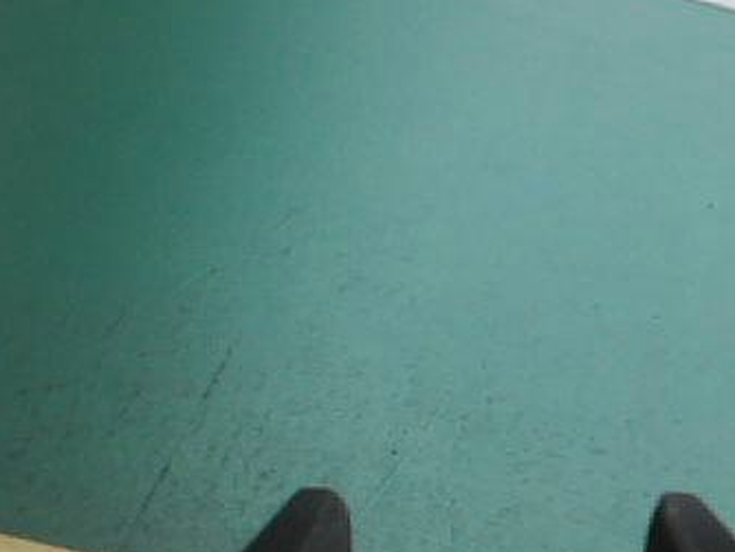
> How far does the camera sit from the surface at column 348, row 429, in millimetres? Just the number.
450
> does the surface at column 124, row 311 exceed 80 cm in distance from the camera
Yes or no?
no
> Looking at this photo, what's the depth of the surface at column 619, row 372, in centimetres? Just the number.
47.0
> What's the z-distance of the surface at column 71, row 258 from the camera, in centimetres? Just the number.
48.4
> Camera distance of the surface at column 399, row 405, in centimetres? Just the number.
45.7
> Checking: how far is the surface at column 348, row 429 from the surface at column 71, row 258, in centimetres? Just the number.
14.2
